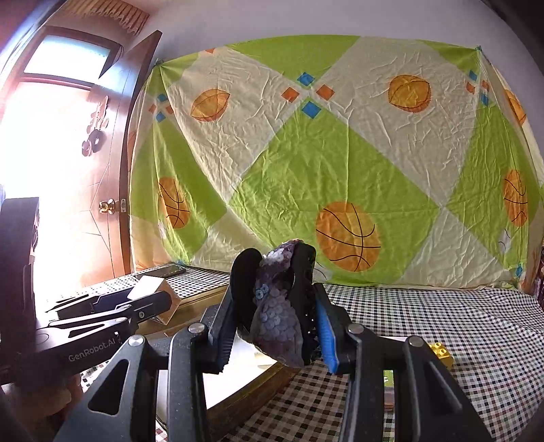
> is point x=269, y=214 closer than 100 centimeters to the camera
Yep
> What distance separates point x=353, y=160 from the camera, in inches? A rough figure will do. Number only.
17
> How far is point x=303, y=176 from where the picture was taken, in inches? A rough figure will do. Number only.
18
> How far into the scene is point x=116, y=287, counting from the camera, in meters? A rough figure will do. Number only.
0.41
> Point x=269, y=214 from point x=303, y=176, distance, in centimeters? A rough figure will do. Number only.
12
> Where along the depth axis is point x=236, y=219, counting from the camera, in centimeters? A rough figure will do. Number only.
55
